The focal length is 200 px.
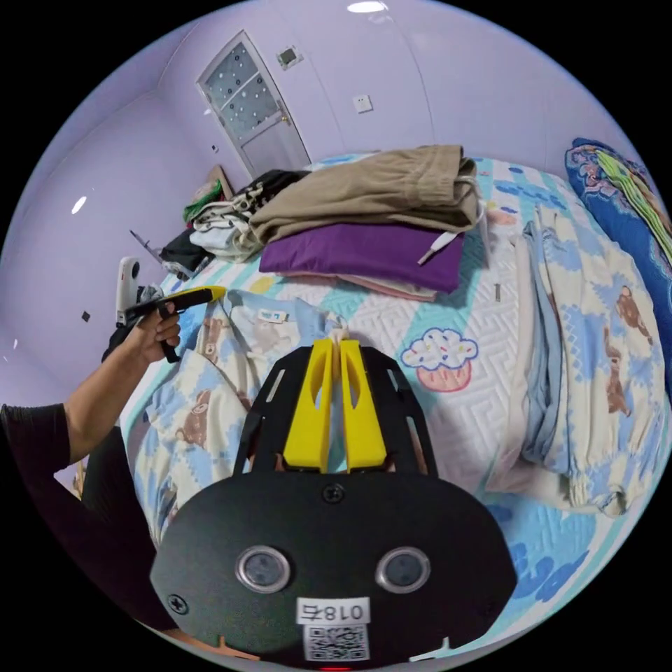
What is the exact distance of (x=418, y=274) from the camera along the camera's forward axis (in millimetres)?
193

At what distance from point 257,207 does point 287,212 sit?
17.0 cm

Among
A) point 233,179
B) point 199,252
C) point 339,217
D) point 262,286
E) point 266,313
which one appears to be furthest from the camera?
point 233,179

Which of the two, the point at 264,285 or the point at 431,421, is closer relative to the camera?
the point at 431,421

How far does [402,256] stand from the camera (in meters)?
0.201

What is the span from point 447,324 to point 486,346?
49 millimetres

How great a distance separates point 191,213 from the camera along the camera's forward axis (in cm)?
145.1

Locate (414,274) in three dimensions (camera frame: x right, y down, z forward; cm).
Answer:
(8.2, -7.3, 19.5)

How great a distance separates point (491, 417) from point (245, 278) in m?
0.488

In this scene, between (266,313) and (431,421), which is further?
(266,313)

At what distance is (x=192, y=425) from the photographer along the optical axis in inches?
8.19

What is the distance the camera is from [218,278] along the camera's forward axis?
0.466m

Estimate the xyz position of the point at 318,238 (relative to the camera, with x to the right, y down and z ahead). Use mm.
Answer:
(-26, -143, 250)

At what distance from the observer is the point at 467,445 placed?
13.8 cm

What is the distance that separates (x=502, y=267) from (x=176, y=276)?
0.996m

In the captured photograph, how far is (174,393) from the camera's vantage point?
10.19 inches

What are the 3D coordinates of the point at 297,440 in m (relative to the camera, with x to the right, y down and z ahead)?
(-0.014, 0.035, 0.064)

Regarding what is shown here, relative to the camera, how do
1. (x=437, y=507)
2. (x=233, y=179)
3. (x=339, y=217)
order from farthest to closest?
(x=233, y=179) → (x=339, y=217) → (x=437, y=507)

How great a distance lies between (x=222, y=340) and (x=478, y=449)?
0.349 metres

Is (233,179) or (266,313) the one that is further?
(233,179)

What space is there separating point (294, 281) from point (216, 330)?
15.7cm

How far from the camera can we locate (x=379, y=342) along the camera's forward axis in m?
0.218

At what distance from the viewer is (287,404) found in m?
0.077
